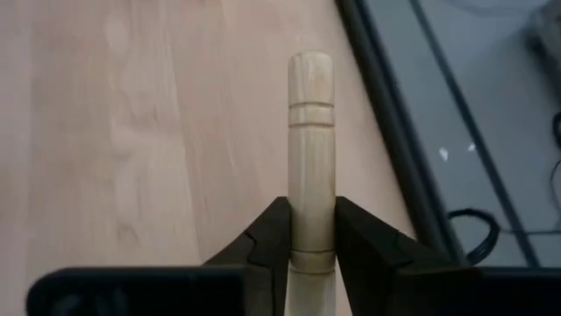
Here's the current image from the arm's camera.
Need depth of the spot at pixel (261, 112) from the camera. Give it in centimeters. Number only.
22.5

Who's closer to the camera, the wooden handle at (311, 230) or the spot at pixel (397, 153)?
wooden handle at (311, 230)

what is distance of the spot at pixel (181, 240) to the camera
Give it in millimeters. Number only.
182

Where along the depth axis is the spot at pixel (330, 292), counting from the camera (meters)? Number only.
0.094

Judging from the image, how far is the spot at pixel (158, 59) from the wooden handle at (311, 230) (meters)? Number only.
0.195

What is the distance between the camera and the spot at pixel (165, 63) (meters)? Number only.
0.221

